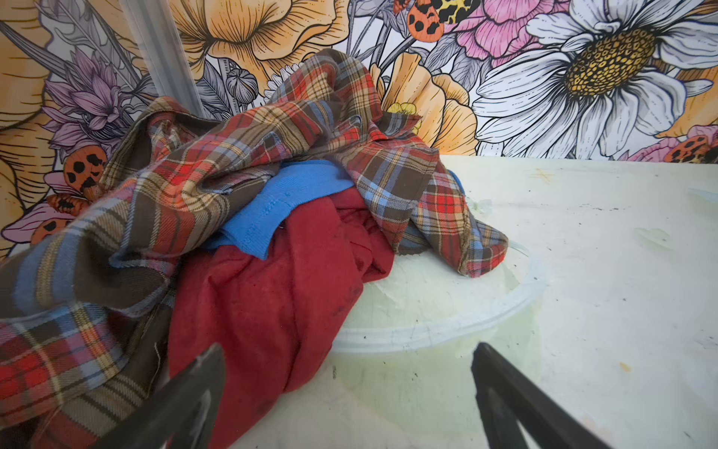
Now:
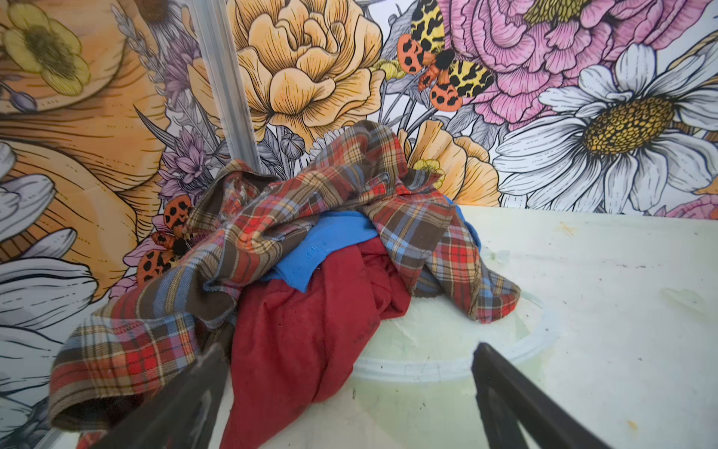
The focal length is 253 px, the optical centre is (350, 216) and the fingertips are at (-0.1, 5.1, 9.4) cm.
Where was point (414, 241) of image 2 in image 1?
[396, 190]
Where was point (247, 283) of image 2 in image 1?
[181, 252]
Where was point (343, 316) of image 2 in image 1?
[317, 285]
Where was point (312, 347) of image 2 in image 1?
[279, 327]
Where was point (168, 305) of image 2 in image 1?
[42, 294]
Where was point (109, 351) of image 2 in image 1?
out of view
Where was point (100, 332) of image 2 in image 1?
out of view
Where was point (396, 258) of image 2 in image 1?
[377, 211]
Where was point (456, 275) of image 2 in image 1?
[443, 227]
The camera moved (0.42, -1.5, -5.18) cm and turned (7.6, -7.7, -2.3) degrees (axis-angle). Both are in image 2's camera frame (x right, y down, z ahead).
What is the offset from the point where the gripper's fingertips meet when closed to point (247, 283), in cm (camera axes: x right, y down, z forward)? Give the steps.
Same point in image 1: (181, 252)
Lens distortion: small
With the camera's turn undone = (181, 252) rotated by (-7.6, 7.7, 2.3) degrees = (221, 277)
Parallax in x = 221 - 247 = -26 px
Pixels from centre = 221 - 350 = -129 px
Depth = (focal length · move right - pixels from centre · move ahead) / parallax = (253 · 0.42 - (-129) · (-5.18)) / (-26) = (106.26 - 668.22) / (-26) = -561.96 / (-26) = 21.6 cm
Right of the camera ≈ -8.8 cm
Down from the camera ≈ 5.3 cm
Offset = (right, down, depth) - fingertips = (-8.8, 5.3, 21.6) - (-0.1, 5.1, 9.4) = (-8.7, 0.2, 12.2) cm
Would closing now pinch that exact spot? no
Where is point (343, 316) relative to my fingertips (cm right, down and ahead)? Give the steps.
Same point in image 1: (317, 285)
Lens distortion: small
With the camera's turn undone = (317, 285) rotated by (-7.6, 7.7, 2.3) degrees = (347, 321)
Parallax in y = 321 - 316 = 5 px, too small to triangulate
Depth by eye ≈ 21.0 cm
Right of the camera ≈ -0.6 cm
Down from the camera ≈ 7.8 cm
Offset = (right, down, depth) - fingertips = (-0.6, 7.8, 21.0) - (-0.1, 5.1, 9.4) = (-0.5, 2.7, 11.6) cm
Would closing now pinch that exact spot? no
